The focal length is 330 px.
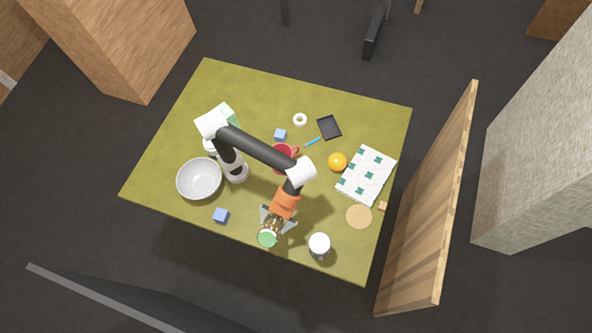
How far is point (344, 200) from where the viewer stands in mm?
1243

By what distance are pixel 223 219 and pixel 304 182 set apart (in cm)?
38.2

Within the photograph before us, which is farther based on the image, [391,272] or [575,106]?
[391,272]

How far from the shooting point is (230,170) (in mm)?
1210

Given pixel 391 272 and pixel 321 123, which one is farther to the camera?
pixel 391 272

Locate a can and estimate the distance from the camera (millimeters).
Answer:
[319,246], 1067 millimeters

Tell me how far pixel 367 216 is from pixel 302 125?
46.1 centimetres

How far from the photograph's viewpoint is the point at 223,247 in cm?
210.5

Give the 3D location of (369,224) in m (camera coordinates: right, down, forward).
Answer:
(0.265, 0.208, 1.194)

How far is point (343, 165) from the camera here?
4.108ft

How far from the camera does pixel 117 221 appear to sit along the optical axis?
223.3 cm

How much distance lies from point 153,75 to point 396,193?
203.5 centimetres

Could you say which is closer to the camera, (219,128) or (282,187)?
(219,128)

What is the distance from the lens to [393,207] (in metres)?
2.14

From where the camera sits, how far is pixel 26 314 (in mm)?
2008

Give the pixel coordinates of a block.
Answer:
(280, 135)

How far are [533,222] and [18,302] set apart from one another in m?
2.90

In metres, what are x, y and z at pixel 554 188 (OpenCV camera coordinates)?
(1.005, 0.086, 1.294)

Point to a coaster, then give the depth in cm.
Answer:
(359,217), 120.8 cm

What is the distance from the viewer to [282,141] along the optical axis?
1354mm

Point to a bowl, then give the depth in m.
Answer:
[199,178], 1.320 m
